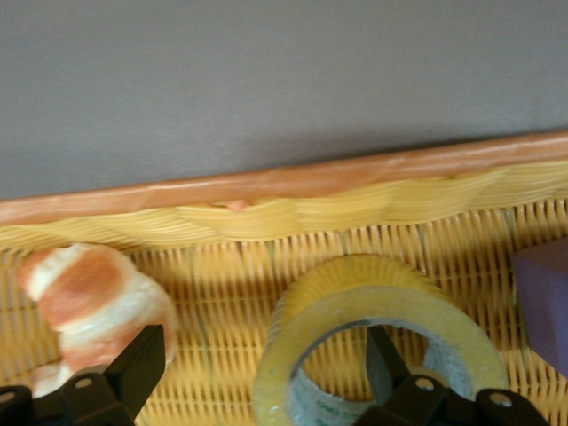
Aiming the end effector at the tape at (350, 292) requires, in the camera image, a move up.
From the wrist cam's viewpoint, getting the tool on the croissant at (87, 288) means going up.
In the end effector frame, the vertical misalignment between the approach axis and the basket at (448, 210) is 6.4 centimetres up.
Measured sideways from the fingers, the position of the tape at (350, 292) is 3.7 centimetres right.
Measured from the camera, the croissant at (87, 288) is 16.0 centimetres away.
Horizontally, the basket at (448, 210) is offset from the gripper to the right.
